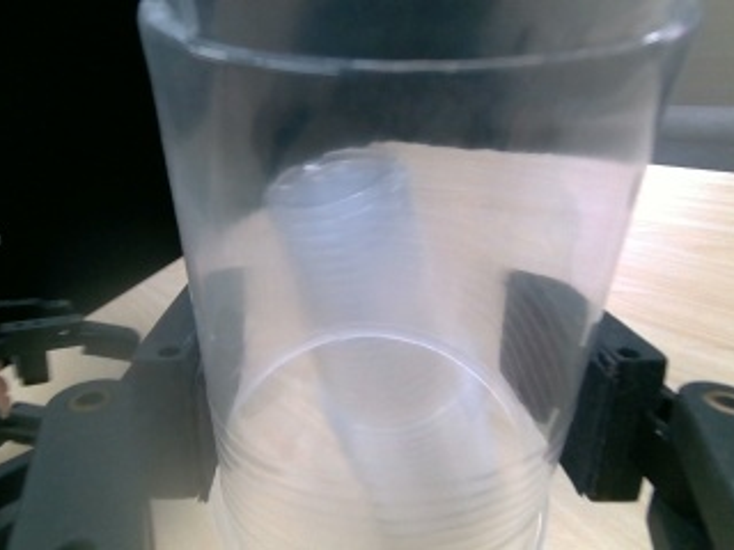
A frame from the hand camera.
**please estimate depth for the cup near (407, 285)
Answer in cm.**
That's 5.7 cm.

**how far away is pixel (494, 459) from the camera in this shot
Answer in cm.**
I'd say 7.0 cm.

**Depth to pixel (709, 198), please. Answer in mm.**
The camera is 409 mm from pixel (709, 198).

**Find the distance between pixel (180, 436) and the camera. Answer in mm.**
About 72 mm.

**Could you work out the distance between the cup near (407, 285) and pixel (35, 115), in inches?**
It's about 35.5 in.

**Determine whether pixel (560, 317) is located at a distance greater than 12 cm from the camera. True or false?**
false

